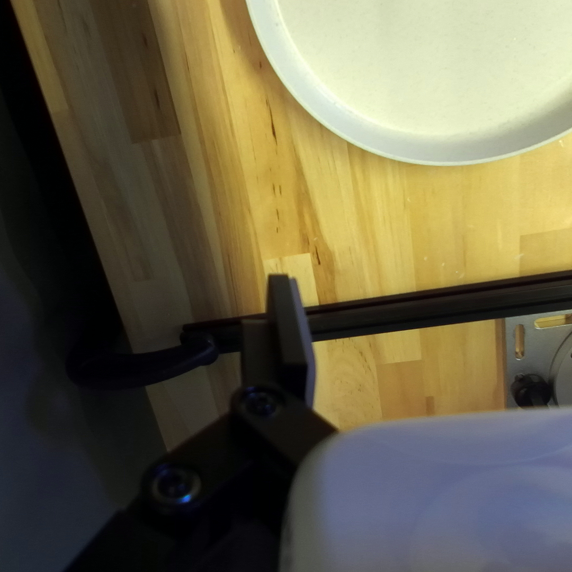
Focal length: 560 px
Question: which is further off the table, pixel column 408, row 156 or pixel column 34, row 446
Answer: pixel column 34, row 446

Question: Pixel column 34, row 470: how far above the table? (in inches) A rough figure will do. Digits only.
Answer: 2

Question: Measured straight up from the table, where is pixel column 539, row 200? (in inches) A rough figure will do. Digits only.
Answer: 0

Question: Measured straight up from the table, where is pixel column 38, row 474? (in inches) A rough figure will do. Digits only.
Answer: 2

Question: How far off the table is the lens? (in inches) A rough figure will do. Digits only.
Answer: 15

